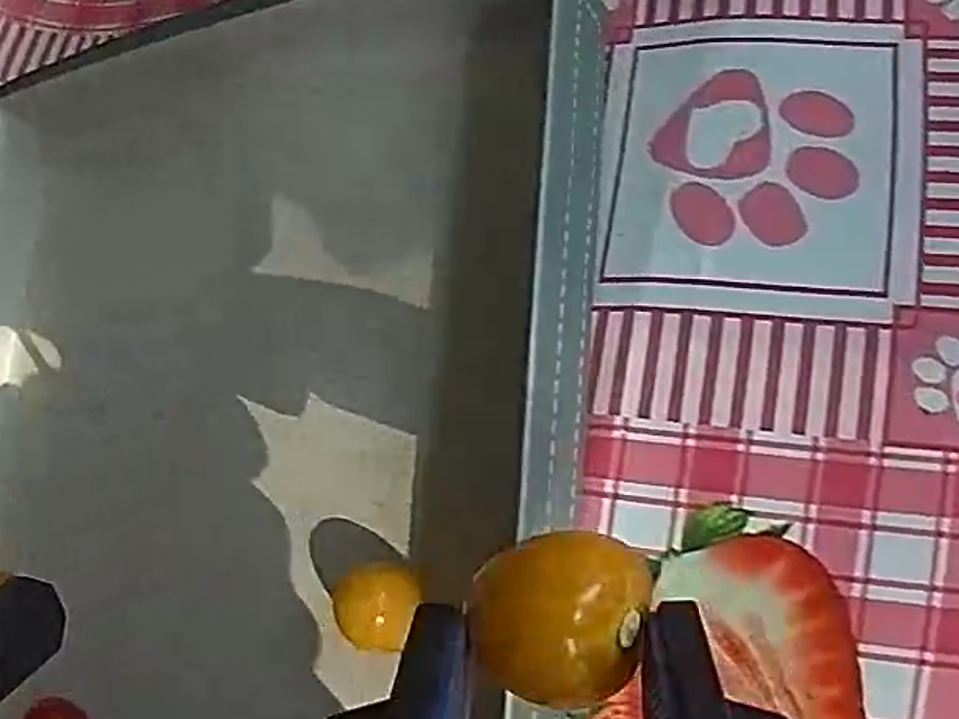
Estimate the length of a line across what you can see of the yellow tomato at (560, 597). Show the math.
Real size ~ 2.3 cm
Opposite edges: (537, 703), (575, 532)
Apparent size = sqrt((575 - 537)**2 + (703 - 532)**2) = 175 px
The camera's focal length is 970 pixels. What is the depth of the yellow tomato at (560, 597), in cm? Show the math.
Distance from the camera = focal length * real size / apparent size = 970 * 2.3 / 175 = 12.7 cm
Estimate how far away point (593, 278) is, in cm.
21.3
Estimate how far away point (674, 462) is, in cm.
19.8
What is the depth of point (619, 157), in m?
0.22
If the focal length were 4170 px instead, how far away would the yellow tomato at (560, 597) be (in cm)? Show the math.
Distance from the camera = focal length * real size / apparent size = 4170 * 2.3 / 175 = 54.8 cm
